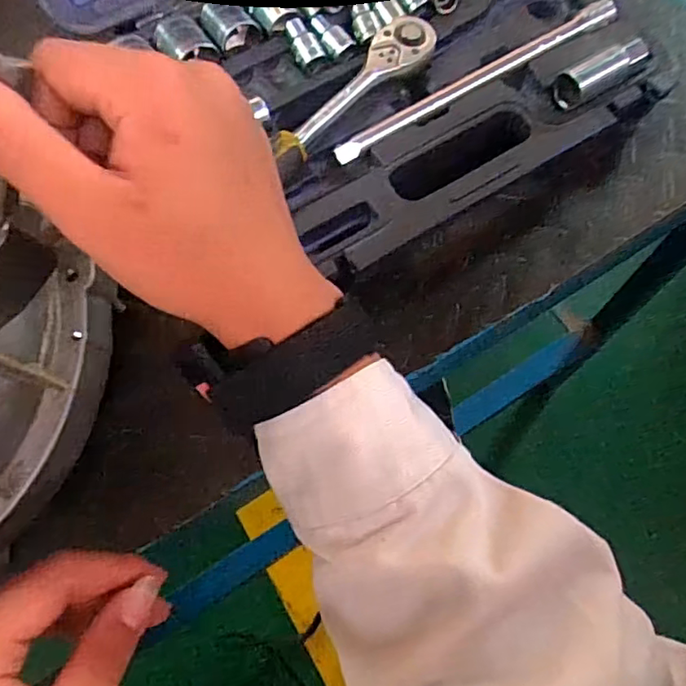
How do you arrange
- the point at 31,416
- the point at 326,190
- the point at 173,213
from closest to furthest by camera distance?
the point at 173,213
the point at 31,416
the point at 326,190

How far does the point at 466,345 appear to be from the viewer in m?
0.382

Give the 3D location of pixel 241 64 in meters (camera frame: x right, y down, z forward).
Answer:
(-0.077, -0.211, 0.446)

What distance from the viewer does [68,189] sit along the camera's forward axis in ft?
0.626

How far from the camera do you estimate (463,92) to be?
411 millimetres

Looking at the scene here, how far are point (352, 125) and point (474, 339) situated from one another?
0.549ft

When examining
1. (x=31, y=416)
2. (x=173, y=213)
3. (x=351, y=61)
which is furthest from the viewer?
(x=351, y=61)

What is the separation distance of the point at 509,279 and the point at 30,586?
1.053 feet

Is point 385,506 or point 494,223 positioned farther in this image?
point 494,223

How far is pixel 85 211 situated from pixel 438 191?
24.7 centimetres

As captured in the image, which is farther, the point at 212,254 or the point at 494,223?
the point at 494,223

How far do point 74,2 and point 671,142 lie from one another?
1.486 ft

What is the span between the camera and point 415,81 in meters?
0.414

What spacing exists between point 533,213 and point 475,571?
267mm

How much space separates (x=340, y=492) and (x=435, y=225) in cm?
21.5

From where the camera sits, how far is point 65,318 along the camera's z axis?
0.329 m

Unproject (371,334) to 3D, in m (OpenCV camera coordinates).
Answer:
(0.018, -0.005, 0.372)

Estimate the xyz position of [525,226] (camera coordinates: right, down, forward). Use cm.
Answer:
(12.4, -7.9, 39.9)

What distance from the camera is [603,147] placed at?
0.408 meters

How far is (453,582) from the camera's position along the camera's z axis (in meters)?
0.211

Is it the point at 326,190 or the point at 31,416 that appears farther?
the point at 326,190

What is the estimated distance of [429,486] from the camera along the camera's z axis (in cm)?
22.2

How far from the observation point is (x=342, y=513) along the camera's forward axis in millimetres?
224
